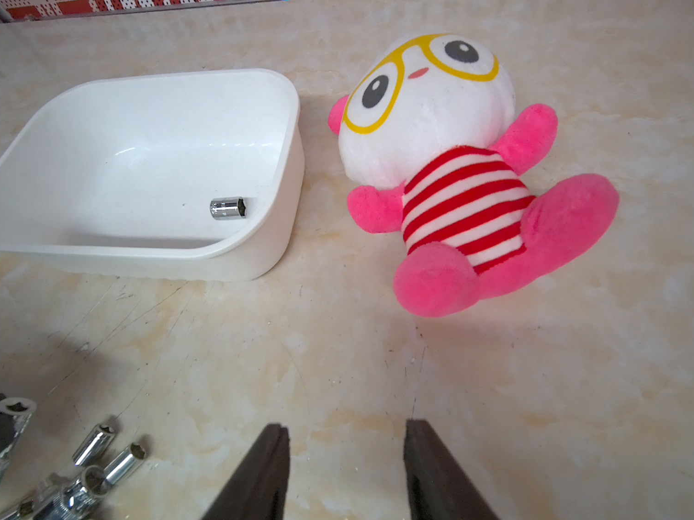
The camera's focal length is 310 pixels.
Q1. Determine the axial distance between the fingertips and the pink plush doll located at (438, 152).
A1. approx. 129 millimeters

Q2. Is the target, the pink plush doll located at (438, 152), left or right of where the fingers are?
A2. right

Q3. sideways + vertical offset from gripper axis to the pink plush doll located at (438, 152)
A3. 56 millimeters right, then 65 millimeters up

